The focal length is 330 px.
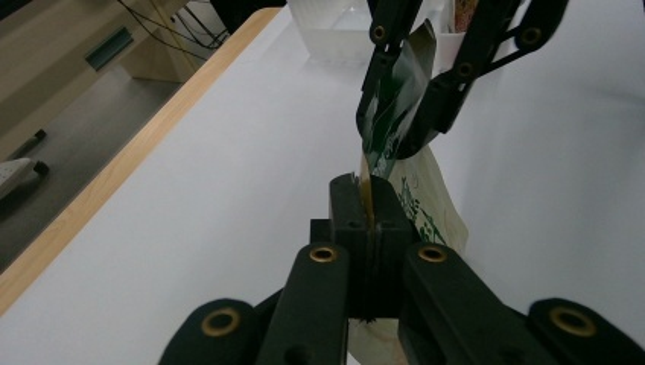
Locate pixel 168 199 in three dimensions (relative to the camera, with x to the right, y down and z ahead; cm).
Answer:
(-16.8, 1.9, 35.8)

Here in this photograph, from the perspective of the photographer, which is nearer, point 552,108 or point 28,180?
point 552,108

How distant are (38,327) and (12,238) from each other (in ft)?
4.62

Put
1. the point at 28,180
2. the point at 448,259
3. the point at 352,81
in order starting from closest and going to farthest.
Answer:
the point at 448,259, the point at 352,81, the point at 28,180

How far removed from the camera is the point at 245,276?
0.916 feet

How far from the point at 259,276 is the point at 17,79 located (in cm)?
128.6

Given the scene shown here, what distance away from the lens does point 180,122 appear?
0.44 metres

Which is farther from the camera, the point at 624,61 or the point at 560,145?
the point at 624,61

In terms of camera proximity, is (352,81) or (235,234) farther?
(352,81)

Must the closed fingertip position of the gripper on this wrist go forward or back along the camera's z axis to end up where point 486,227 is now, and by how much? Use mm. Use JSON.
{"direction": "forward", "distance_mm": 139}

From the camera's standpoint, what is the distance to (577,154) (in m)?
0.27

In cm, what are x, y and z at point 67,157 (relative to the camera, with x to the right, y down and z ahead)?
(-121.5, -12.0, 155.6)

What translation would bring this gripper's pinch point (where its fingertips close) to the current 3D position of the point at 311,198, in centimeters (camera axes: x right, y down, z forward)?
(-2.1, 0.7, 19.7)

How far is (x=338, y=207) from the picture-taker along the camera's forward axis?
0.09 metres

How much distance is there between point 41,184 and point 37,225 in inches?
10.06

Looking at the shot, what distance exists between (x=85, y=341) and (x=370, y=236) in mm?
316

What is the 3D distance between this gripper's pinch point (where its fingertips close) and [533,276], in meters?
0.18

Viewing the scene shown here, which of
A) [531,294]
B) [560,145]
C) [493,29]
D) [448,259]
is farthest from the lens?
[560,145]

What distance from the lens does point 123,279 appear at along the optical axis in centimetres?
30.9

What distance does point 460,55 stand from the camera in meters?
0.13

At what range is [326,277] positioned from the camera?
0.07m

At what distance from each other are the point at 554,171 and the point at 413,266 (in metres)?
0.26

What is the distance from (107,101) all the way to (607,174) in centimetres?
212.5

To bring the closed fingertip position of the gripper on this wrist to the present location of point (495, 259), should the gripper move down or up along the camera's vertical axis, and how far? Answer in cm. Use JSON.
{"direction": "down", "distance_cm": 4.8}

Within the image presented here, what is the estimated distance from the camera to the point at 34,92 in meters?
1.10

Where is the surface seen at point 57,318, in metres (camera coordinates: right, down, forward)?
(-0.245, 0.125, 0.301)

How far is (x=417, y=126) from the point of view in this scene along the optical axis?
137 mm
